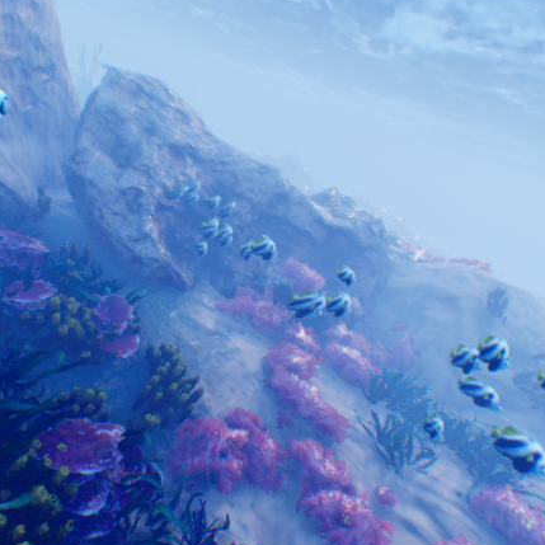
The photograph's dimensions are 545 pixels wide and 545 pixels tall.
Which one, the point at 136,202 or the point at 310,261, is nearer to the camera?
the point at 136,202

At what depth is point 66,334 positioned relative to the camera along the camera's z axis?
6485mm

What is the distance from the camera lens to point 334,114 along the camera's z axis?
2640 inches

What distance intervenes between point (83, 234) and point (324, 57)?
29.5 meters

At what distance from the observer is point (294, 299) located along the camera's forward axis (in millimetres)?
8259

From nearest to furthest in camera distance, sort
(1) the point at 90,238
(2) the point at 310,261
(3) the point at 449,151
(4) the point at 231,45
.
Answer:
(1) the point at 90,238, (2) the point at 310,261, (4) the point at 231,45, (3) the point at 449,151

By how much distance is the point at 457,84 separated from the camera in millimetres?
27592

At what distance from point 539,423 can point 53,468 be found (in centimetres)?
1327

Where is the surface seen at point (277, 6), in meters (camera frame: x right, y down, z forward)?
(0.26, -16.49, 24.00)

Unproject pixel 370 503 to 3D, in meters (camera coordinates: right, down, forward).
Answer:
(1.60, 3.92, 7.65)

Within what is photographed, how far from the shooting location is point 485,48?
20.3 m

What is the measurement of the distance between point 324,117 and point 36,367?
77970 mm

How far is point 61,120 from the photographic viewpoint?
12.0 m

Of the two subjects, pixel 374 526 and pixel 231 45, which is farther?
pixel 231 45

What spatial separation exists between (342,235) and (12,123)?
35.0 ft

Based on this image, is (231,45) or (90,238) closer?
(90,238)

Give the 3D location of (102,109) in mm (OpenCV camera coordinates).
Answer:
(-4855, -4634, 10671)

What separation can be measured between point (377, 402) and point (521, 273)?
6702cm

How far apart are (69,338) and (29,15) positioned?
33.9 ft

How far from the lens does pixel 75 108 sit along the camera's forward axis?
12.7 m

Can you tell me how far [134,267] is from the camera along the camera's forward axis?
9584 millimetres

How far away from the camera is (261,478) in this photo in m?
6.83

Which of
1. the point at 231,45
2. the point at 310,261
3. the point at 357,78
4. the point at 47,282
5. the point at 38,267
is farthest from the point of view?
the point at 231,45
